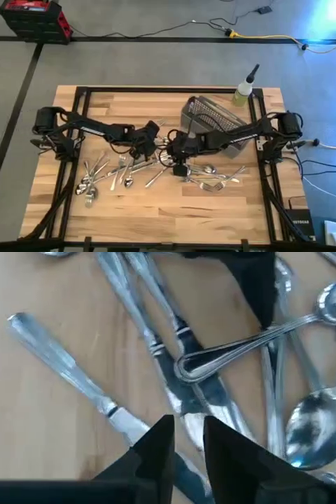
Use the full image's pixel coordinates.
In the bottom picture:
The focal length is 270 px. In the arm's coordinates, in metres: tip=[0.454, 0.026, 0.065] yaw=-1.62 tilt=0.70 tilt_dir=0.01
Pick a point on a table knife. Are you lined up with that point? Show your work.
Table knife: at (69, 379)
Where the gripper would land if lowered vertically: (186, 445)
Error right in the image: about -0.084 m
Error up in the image: about 0.047 m
Image right, in the arm's axes = (cos(yaw), sin(yaw)) = (cos(-1.62), sin(-1.62)) = (-0.049, -0.999)
Image up, in the arm's axes = (-sin(yaw), cos(yaw)) = (0.999, -0.049)
Move = error right * image right + error up * image up = -0.084 * (-0.049, -0.999) + 0.047 * (0.999, -0.049) = (0.051, 0.082) m
New position = tip + move = (0.454, 0.026) + (0.051, 0.082) = (0.505, 0.108) m
Length of the move = sqrt(0.051^2 + 0.082^2) = 0.097 m
Lined up (within 0.02 m)? 0.097 >= 0.02, so no
